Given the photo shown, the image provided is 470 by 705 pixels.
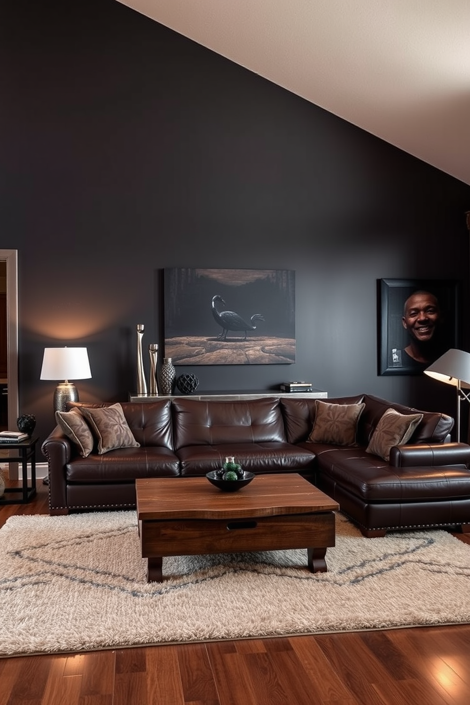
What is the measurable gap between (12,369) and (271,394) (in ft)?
8.43

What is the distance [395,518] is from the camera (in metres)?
4.35

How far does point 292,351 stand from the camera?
22.3 ft

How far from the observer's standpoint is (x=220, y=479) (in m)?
3.93

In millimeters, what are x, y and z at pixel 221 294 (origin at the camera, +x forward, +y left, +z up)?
(6672, 145, 604)

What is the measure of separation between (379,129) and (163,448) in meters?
4.09

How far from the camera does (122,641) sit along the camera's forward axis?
284cm

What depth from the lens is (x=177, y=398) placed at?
19.7 feet

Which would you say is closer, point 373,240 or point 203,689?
point 203,689

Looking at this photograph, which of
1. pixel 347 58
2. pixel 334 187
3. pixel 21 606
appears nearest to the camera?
pixel 21 606

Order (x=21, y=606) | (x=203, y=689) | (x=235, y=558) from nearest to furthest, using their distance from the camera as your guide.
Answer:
(x=203, y=689), (x=21, y=606), (x=235, y=558)

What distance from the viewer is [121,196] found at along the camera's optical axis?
651 centimetres

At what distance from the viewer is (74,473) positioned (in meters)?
4.91

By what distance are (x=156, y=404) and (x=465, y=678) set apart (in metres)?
3.68

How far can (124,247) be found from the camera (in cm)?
652

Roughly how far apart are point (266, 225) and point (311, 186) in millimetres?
656

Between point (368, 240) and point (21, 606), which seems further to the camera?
point (368, 240)

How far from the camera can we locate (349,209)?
6980 millimetres

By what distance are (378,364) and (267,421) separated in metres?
1.76

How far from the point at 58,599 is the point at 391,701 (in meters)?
1.73

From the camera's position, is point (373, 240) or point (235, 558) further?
point (373, 240)

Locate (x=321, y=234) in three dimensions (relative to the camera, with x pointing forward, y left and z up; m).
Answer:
(6.93, -0.93, 1.27)

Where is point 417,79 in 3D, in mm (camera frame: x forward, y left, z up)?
(5801, -1652, 2467)
